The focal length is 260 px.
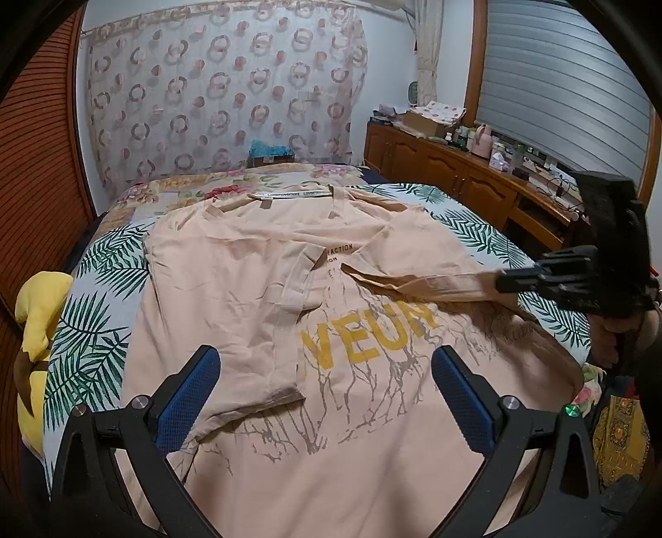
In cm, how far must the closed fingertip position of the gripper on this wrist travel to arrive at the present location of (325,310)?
8.9

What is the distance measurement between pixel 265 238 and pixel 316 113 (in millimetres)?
1914

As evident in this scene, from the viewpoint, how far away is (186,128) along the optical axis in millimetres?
1436

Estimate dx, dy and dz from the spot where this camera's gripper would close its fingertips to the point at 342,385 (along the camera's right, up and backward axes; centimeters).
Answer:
(1.2, -3.9, -3.7)

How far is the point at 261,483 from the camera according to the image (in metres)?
0.112

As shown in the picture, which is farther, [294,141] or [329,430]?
[294,141]

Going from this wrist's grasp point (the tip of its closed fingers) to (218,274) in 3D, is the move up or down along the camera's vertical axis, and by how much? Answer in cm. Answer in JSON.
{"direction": "up", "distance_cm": 3.9}

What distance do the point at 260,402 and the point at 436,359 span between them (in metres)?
0.106

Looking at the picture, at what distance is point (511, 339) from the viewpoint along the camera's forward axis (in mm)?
205

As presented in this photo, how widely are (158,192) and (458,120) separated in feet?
6.404

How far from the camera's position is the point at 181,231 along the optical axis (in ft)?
0.947

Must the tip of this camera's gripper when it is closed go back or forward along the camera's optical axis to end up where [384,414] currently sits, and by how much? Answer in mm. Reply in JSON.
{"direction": "forward", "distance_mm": 22}

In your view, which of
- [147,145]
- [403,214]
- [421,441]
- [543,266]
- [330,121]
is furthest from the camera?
[330,121]

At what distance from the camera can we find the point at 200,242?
277 mm

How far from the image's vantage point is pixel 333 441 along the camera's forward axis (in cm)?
13.7

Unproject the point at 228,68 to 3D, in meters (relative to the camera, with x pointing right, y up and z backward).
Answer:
(-0.691, 1.502, -1.269)

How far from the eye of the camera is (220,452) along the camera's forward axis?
122mm

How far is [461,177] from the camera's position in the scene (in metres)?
1.263

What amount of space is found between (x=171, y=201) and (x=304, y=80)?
1.402 m

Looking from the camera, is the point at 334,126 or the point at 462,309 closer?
the point at 462,309

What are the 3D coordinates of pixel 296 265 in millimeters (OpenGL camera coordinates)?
(-28, 13, -252)

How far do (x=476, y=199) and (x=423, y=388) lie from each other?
1.400 m

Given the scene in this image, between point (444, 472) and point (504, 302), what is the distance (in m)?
0.175

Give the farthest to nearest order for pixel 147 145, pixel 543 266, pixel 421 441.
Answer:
pixel 147 145
pixel 543 266
pixel 421 441

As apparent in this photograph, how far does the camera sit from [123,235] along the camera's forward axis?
285 mm

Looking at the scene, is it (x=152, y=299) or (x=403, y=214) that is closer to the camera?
(x=152, y=299)

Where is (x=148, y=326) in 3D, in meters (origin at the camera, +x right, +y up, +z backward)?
(-0.156, -0.043, -0.185)
